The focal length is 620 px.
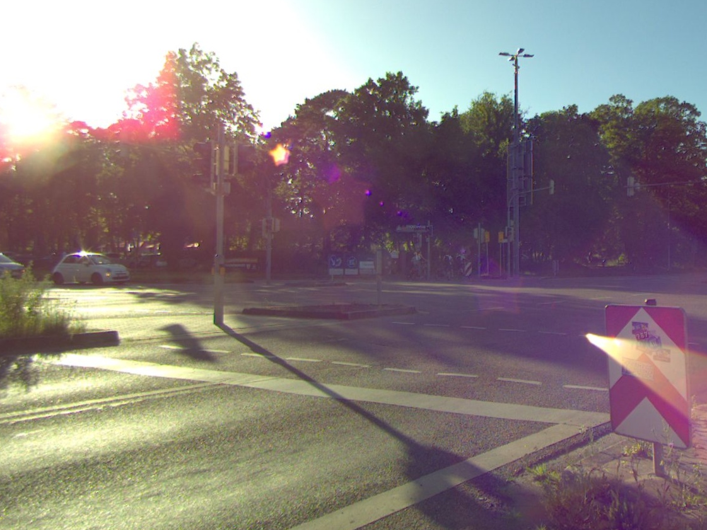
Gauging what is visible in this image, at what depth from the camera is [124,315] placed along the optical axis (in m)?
12.1

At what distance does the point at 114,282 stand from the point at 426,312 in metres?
19.9

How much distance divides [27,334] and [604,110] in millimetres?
77936

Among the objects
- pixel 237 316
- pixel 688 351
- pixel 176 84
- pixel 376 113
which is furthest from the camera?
pixel 376 113

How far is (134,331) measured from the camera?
9.86 metres

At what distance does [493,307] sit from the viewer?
45.7 ft

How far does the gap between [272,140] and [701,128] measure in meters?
53.3

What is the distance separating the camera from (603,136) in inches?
2559

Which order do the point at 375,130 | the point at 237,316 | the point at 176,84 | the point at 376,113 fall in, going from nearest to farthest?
the point at 237,316 < the point at 176,84 < the point at 376,113 < the point at 375,130

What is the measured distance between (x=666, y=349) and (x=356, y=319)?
532 centimetres

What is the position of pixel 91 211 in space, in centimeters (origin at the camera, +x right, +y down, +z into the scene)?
(-3105, -630, 7903)

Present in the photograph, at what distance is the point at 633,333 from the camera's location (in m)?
9.74

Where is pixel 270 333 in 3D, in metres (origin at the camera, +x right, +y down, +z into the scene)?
(-1.22, 1.00, 9.82)

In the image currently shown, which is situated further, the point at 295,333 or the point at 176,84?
the point at 176,84

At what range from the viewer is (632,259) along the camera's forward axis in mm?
61508

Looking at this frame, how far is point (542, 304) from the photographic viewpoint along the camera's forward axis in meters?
14.6

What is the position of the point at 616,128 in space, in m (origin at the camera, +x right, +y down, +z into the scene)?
(29.63, -14.80, 66.30)

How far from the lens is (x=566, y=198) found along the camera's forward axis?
59.1 m

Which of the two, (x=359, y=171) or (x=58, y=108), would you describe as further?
(x=58, y=108)

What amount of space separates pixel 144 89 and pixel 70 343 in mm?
43967

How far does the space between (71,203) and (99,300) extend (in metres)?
59.7

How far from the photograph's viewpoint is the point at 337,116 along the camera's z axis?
61.0 meters

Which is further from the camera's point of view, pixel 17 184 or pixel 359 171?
pixel 17 184
